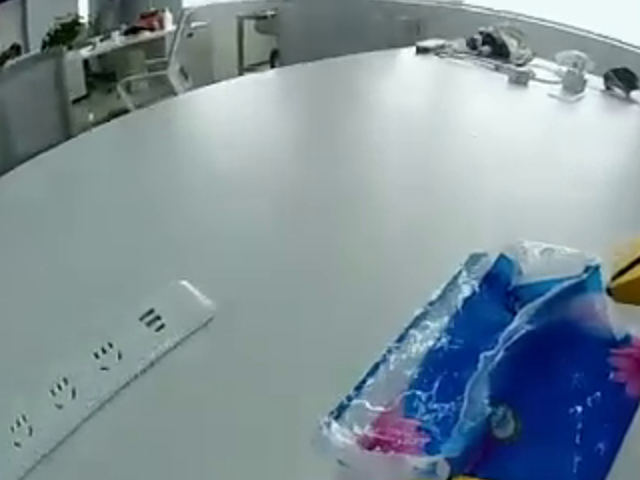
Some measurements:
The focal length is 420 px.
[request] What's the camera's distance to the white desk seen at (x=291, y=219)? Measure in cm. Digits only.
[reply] 37.2
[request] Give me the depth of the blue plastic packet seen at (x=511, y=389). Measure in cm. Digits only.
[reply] 13.5
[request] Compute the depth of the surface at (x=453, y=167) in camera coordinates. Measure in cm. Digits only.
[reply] 45.9
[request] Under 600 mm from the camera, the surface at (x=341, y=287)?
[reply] Yes
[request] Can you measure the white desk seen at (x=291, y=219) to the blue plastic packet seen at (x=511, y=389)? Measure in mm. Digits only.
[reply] 265
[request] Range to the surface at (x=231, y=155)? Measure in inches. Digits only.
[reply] 20.0
